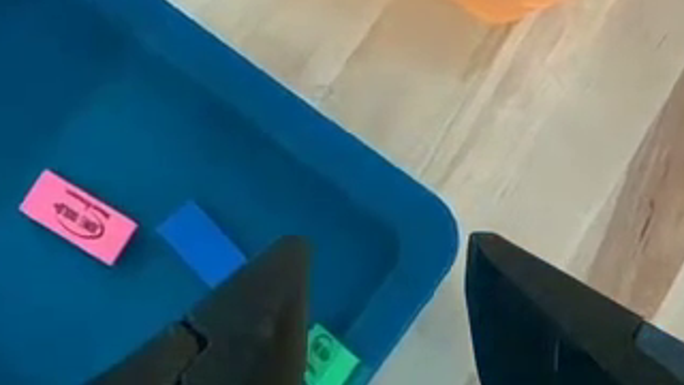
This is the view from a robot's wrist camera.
Q1. In which direction and by how much should the end effector translate sideways to align with the blue eraser at 191,234? Measure in metres.
A1. Left by 0.074m.

Q2. What is the projected distance from the fingertips to the blue eraser at 191,234 along the approach direction? Measure in metres.
A2. 0.174m.

Q3. distance from camera to the pink eraser at 58,206? Measure in metres.
A3. 0.300m.

Q4. Give the horizontal offset in the image from the fingertips to the pink eraser at 58,206. Measure in metres.
A4. Left by 0.131m.

